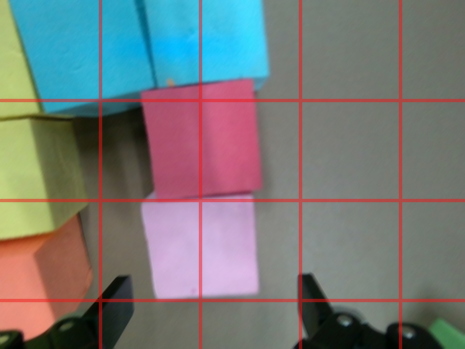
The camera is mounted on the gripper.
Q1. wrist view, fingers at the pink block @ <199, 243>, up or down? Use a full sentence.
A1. To point right at the pink block @ <199, 243>, the image-frame shift for the gripper is up.

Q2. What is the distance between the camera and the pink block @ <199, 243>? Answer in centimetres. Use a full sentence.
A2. The camera's distance to the pink block @ <199, 243> comes out to 16.2 cm.

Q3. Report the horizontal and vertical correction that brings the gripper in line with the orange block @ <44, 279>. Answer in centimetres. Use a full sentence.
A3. Aiming the tool tip at the orange block @ <44, 279> without moving forward requires 10.1 cm left and 0.1 cm down.

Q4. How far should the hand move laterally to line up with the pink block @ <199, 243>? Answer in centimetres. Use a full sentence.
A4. I need to move sideways to line up with the pink block @ <199, 243>, and the move is 0.9 cm left.

